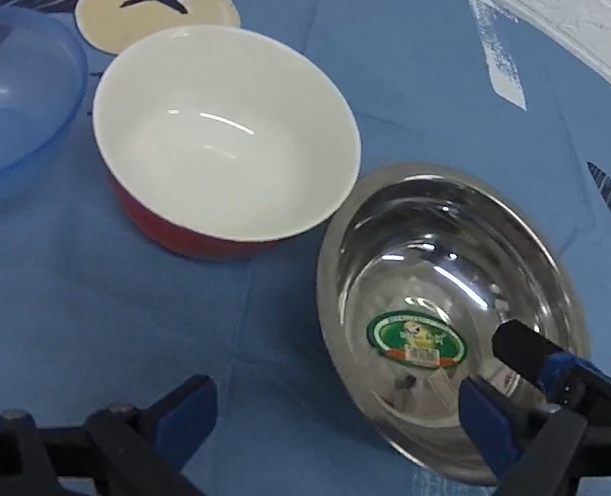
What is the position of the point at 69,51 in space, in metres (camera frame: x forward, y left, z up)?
(0.189, 0.106, 0.087)

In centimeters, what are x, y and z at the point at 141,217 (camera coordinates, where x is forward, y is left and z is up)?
(17.1, 5.9, 1.1)

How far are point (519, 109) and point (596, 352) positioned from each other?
0.22m

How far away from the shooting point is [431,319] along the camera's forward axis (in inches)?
9.42

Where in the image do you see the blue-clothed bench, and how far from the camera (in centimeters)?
[10,300], 17.1 centimeters

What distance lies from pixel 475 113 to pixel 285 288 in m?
0.22

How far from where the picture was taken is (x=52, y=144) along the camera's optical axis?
16.6 cm

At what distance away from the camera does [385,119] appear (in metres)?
0.30

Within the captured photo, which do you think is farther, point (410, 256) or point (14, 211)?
point (410, 256)

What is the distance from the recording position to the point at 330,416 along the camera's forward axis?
199 millimetres

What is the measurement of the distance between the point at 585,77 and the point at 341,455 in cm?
53.2

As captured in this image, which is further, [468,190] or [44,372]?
[468,190]

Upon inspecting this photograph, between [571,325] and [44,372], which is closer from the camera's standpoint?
[44,372]

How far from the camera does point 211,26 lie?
0.662 feet

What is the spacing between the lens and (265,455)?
0.597 feet

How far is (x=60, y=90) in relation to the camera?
0.694 ft

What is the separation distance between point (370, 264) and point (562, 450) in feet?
0.53

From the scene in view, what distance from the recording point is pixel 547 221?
1.060 ft
